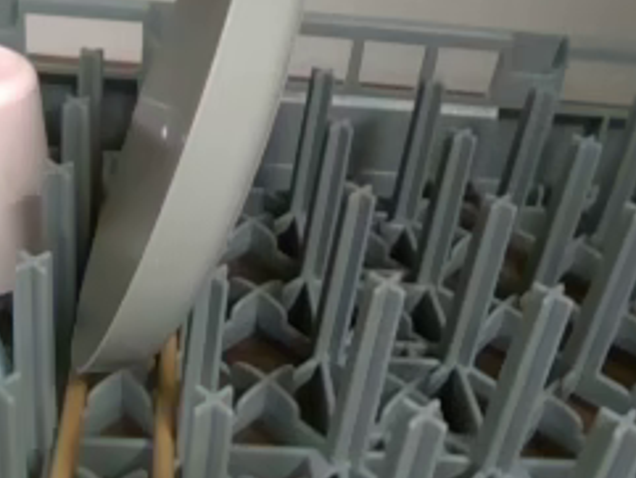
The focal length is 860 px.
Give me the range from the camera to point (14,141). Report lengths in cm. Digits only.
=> 31.4
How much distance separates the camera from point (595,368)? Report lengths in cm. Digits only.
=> 38.0
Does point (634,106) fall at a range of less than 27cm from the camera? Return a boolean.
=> False
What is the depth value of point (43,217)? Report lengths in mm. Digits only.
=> 337
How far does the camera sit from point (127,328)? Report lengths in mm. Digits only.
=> 230
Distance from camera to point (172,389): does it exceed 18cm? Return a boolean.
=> True
